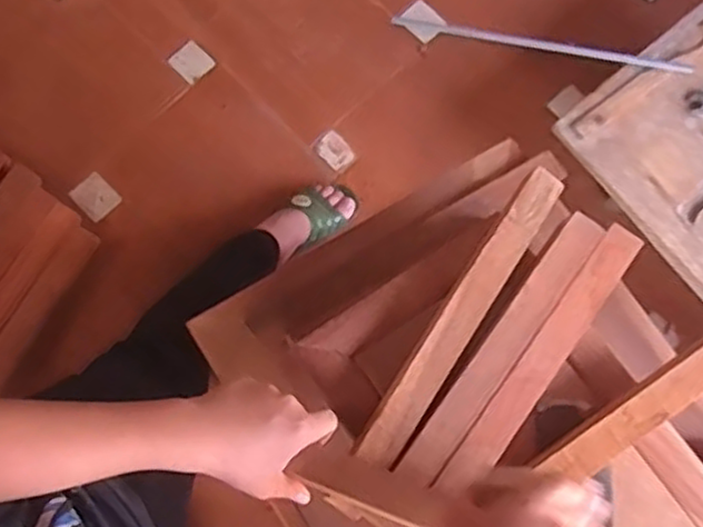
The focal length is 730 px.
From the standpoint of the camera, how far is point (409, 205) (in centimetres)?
79.0

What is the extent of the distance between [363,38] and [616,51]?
0.440 meters

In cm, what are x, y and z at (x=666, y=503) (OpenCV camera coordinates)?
(26.5, 21.0, 68.7)

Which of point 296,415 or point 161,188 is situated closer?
point 296,415

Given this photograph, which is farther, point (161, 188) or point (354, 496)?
point (161, 188)

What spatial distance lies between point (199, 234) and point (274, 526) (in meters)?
0.509

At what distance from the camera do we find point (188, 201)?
126.6 centimetres

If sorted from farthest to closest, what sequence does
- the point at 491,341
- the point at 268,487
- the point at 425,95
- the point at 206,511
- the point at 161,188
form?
the point at 425,95 > the point at 161,188 > the point at 206,511 > the point at 491,341 > the point at 268,487

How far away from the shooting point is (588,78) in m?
1.452

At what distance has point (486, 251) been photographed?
2.277ft

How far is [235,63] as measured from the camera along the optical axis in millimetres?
1366

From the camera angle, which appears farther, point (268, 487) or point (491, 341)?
point (491, 341)

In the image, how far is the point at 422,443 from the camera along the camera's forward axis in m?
0.628

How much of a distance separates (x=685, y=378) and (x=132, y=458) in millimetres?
478

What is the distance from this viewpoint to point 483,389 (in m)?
0.654

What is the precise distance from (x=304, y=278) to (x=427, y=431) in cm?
20.4

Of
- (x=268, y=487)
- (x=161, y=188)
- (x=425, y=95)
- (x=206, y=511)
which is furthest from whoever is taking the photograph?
(x=425, y=95)

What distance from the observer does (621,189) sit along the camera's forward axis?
1267mm

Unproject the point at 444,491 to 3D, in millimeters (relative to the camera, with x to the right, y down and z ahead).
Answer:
(73, 188, 615)

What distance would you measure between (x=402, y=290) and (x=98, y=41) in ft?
3.007

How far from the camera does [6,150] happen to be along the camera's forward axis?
3.979 feet

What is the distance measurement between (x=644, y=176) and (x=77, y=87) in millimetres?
952

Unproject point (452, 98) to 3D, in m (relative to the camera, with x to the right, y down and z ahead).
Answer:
(0.167, -0.290, 1.408)
